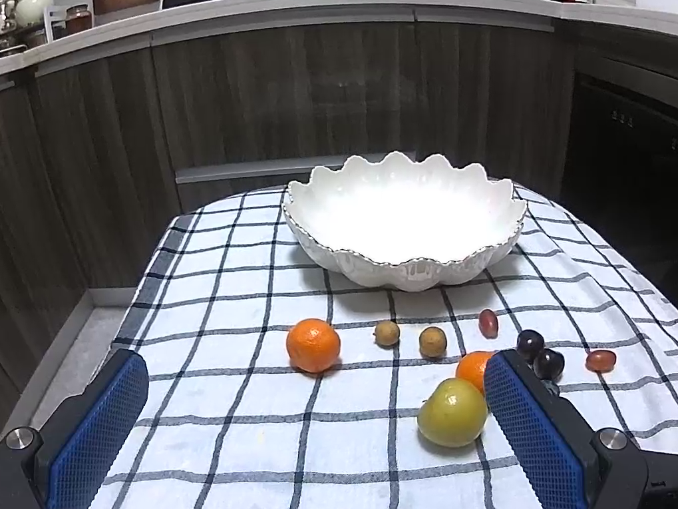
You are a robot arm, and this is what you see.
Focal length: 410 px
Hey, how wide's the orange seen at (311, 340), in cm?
roughly 4 centimeters
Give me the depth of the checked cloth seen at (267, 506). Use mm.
roughly 219 millimeters
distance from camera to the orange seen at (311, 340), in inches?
roughly 12 inches
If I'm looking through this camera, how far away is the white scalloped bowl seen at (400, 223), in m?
roughly 0.53 meters
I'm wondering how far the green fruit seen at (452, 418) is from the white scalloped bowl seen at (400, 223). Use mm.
roughly 330 millimeters
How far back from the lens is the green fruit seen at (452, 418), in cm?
roughly 23 centimeters
